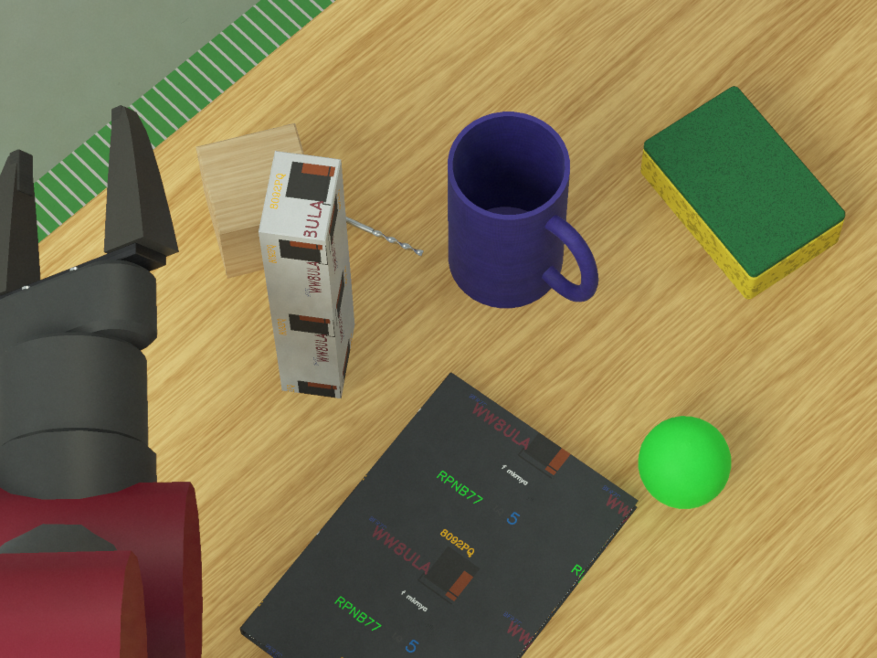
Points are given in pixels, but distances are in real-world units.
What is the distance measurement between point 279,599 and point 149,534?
0.813 feet

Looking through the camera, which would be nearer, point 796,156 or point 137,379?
point 137,379

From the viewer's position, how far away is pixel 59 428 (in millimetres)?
1307

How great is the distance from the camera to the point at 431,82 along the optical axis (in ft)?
5.451

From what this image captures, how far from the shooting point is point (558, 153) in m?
1.522

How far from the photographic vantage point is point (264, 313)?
159.5 cm

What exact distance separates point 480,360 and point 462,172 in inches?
4.46

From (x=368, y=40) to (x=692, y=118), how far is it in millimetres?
214

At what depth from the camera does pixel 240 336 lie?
5.213 ft

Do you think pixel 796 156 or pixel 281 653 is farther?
pixel 796 156

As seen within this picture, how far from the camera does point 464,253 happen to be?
1.553 meters

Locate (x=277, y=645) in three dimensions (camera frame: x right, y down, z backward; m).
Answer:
(-0.090, 0.176, -1.496)

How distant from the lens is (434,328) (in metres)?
1.590

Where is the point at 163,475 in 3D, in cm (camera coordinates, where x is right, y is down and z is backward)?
(-15.9, 8.5, -155.2)

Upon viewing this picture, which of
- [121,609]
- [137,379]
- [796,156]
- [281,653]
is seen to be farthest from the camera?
[796,156]

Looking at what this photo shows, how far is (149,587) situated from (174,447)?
0.995 feet

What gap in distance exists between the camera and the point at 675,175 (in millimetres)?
1591
